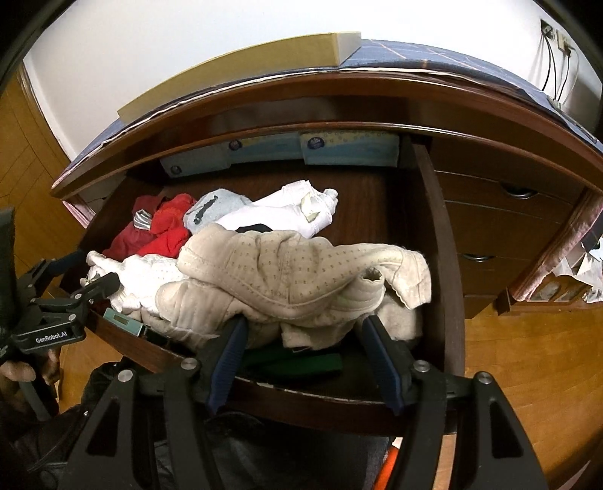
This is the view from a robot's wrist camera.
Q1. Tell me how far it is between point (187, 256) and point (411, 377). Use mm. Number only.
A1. 126

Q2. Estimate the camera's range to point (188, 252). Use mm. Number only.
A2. 121

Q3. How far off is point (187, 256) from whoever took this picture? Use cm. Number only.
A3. 12.0

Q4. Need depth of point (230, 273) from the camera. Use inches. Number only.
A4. 4.7

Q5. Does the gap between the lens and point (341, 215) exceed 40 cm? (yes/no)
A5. No.

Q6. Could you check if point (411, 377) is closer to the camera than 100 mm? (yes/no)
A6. Yes.

